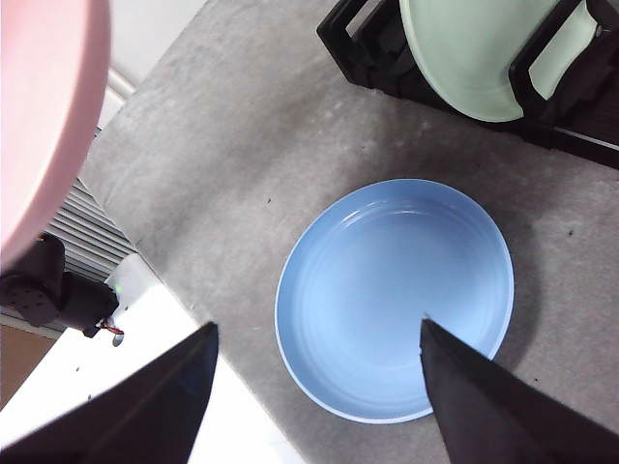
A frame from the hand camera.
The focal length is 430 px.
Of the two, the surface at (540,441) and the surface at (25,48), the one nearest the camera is the surface at (540,441).
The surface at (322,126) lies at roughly 0.504 m from the camera.
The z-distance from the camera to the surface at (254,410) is 0.387 m.
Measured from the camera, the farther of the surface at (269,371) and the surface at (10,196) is the surface at (269,371).
